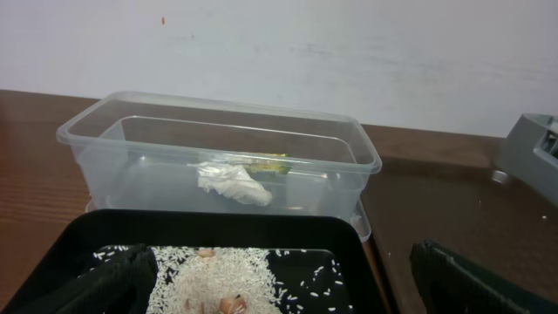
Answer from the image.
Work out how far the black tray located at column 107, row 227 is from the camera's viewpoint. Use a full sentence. Looking through the camera, the black tray located at column 107, row 227 is about 10.7 inches away.
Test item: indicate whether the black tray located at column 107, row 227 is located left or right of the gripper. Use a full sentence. In this image, the black tray located at column 107, row 227 sits on the gripper's left.
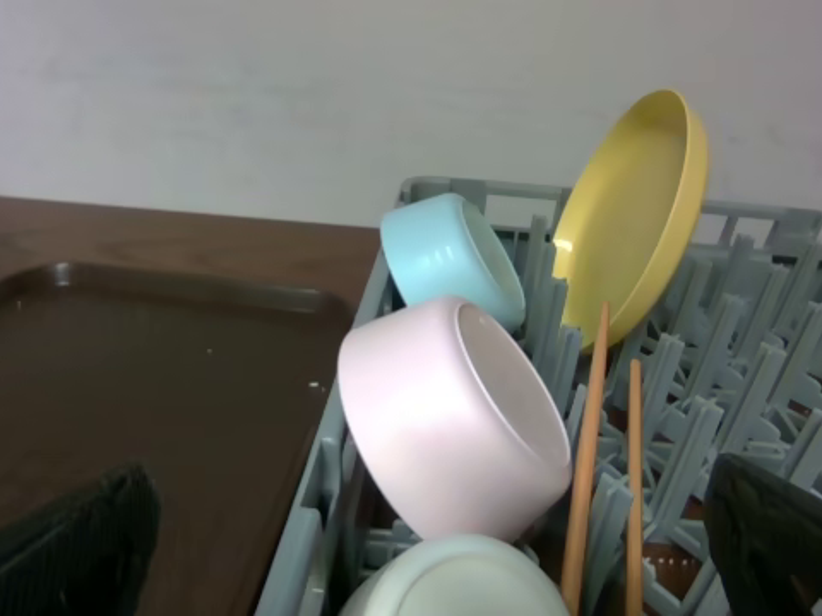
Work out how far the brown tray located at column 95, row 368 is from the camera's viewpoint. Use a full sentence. Looking through the camera, the brown tray located at column 95, row 368 is about 14.9 inches away.
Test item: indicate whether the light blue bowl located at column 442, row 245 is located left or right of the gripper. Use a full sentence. In this image, the light blue bowl located at column 442, row 245 sits on the gripper's right.
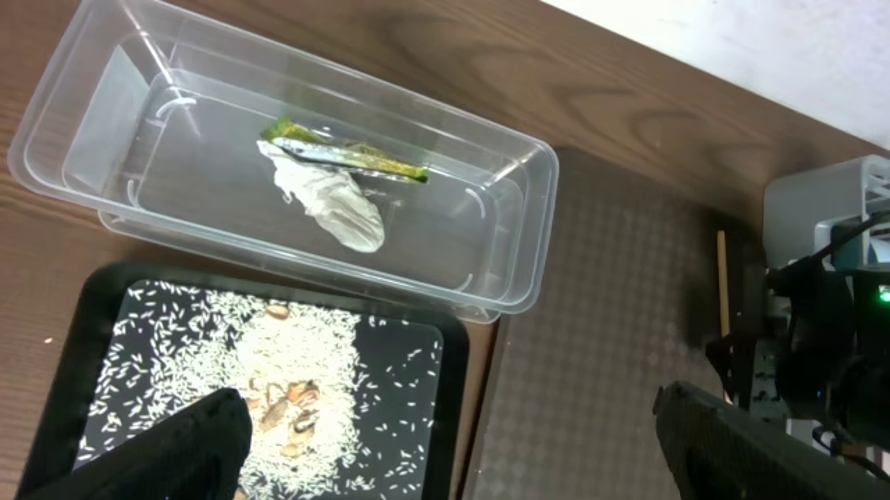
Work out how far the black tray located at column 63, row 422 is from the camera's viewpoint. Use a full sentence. Looking through the camera, the black tray located at column 63, row 422 is about 11.8 inches away.
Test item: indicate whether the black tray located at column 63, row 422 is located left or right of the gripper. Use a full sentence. In this image, the black tray located at column 63, row 422 sits on the gripper's left.
